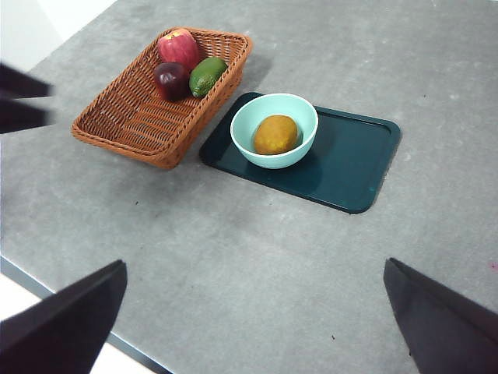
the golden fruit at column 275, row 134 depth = 47 centimetres
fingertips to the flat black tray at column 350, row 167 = 38 centimetres
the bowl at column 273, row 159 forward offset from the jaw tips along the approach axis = 32 centimetres
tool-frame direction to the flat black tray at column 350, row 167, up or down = Down
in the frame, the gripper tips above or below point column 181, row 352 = Above
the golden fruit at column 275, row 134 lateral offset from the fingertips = Right by 3 centimetres
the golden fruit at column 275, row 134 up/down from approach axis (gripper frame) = Down by 3 centimetres
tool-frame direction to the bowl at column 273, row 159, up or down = Down
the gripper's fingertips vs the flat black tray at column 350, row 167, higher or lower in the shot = Lower
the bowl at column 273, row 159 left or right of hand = Right
